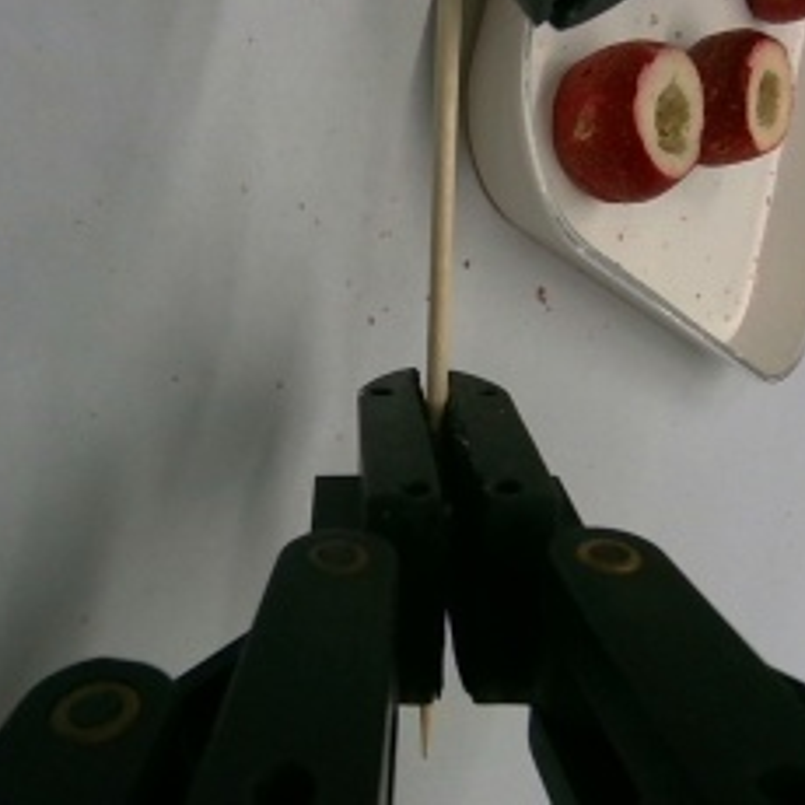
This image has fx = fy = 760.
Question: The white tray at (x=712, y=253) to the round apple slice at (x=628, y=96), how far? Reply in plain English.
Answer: Just about 8 centimeters.

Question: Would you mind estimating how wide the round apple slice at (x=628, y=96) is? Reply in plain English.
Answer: My estimate is 3 centimeters.

